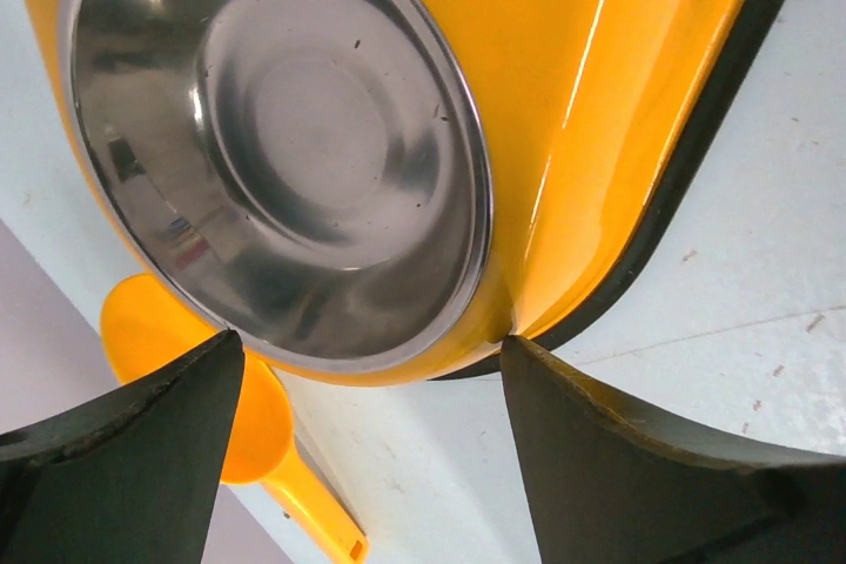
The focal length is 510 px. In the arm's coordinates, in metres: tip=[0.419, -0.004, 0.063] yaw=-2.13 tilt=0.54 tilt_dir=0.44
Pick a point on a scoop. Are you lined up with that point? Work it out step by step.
Scoop: at (153, 329)
Where the gripper would land: (385, 320)
Offset right in the picture ≈ -0.109 m
Offset up in the picture ≈ -0.041 m
Picture right, in the arm's axes = (cos(yaw), sin(yaw)) = (cos(-2.13), sin(-2.13)) = (-0.531, -0.848)
Picture up, in the arm's axes = (-sin(yaw), cos(yaw)) = (0.848, -0.531)
Move = offset right × picture right + offset up × picture up = -0.109 × (-0.531, -0.848) + (-0.041) × (0.848, -0.531) = (0.023, 0.114) m
Target = tip + move = (0.419, -0.004) + (0.023, 0.114) = (0.442, 0.110) m
Distance to move = √(0.023² + 0.114²) = 0.116 m
Lined up (within 0.02 m)? 0.116 ≥ 0.02, so no
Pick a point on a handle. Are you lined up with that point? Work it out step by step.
Handle: at (294, 487)
Where the gripper would land: (385, 320)
Offset right in the picture ≈ -0.058 m
Offset up in the picture ≈ -0.143 m
Picture right, in the arm's axes = (cos(yaw), sin(yaw)) = (cos(-2.13), sin(-2.13)) = (-0.531, -0.848)
Picture up, in the arm's axes = (-sin(yaw), cos(yaw)) = (0.848, -0.531)
Move = offset right × picture right + offset up × picture up = -0.058 × (-0.531, -0.848) + (-0.143) × (0.848, -0.531) = (-0.090, 0.125) m
Target = tip + move = (0.419, -0.004) + (-0.090, 0.125) = (0.329, 0.121) m
Distance to move = √((-0.090)² + 0.125²) = 0.154 m
Lined up (within 0.02 m)? 0.154 ≥ 0.02, so no
